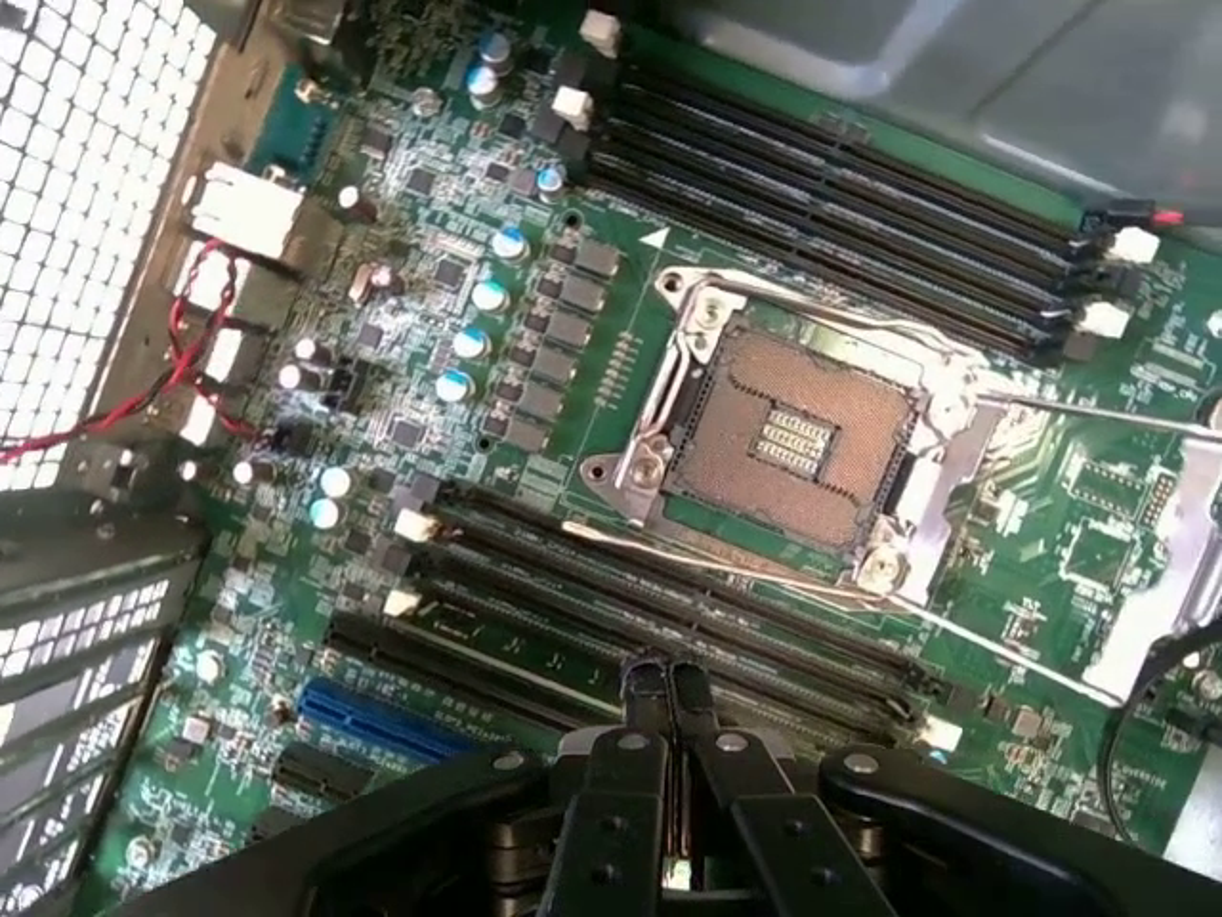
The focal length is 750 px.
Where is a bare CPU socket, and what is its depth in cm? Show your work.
Pixel: (795, 430)
Edges: (697, 404), (892, 477)
Size in pixels = √((892 − 697)² + (477 − 404)²) = 208 px
Real size ≈ 5.7 cm
Distance = focal length × real size ÷ size in pixels = 750 × 5.7 ÷ 208 = 20.6 cm
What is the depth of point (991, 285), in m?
0.201
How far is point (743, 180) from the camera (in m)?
0.203
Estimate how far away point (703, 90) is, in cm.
20.3
